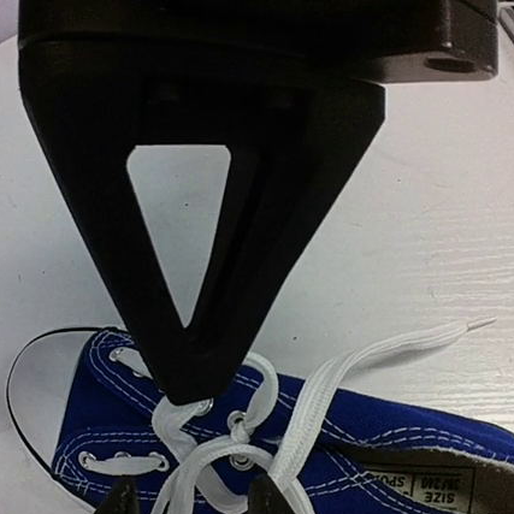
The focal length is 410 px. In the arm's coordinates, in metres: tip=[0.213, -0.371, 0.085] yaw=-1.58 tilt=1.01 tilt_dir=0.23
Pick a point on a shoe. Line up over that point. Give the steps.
Shoe: pixel (509, 504)
Where the gripper would land: (244, 489)
Gap right in the image ≈ 0.096 m
Gap up in the image ≈ -0.021 m
Image right, in the arm's axes = (cos(yaw), sin(yaw)) = (cos(-1.58), sin(-1.58)) = (-0.009, -1.000)
Image up, in the arm's axes = (-sin(yaw), cos(yaw)) = (1.000, -0.009)
Move = gap right × image right + gap up × image up = 0.096 × (-0.009, -1.000) + (-0.021) × (1.000, -0.009) = (-0.022, -0.096) m
Goal = tip + move = (0.213, -0.371) + (-0.022, -0.096) = (0.191, -0.467) m
Length of the move = √((-0.022)² + (-0.096)²) = 0.098 m
Lined up to begin with (within 0.02 m)? 0.098 ≥ 0.02, so no
